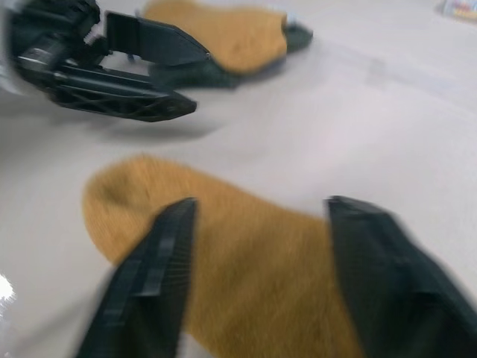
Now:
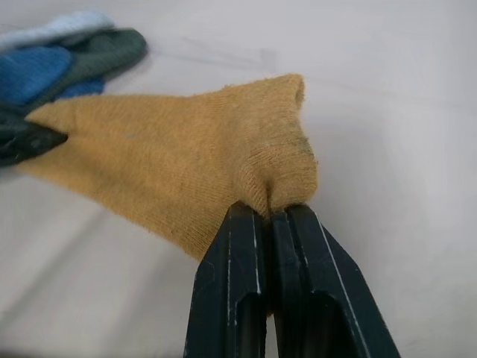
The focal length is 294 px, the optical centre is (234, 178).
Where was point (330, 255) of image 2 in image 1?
on the gripper
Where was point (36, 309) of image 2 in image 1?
[241, 176]
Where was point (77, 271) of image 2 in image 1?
[267, 163]
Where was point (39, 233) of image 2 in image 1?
[237, 137]
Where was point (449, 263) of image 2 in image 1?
out of view
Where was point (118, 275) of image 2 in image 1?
[298, 171]
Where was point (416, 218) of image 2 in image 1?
out of view
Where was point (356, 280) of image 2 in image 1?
on the gripper
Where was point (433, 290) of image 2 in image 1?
out of view
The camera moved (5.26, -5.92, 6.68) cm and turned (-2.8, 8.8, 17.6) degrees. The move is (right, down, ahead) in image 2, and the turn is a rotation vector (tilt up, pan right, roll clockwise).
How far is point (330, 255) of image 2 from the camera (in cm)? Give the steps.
In image 1: it moves with the camera, so can't triangulate
Estimated depth ≈ 6.4 cm
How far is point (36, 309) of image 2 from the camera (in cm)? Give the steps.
In image 1: (241, 176)
Lens distortion: small
With the camera's turn undone = (241, 176) rotated by (2.8, -8.8, -17.6) degrees = (193, 167)
Shift in x = 193 − 36 = 157 px
Pixels from centre = 193 − 234 = -41 px
Depth = (focal length × move right − pixels from centre × move ahead) / shift = (294 × 5.26 − (-41) × 6.68) / 157 = (1546.44 − (-273.88)) / 157 = 1820.32 / 157 = 11.6 cm
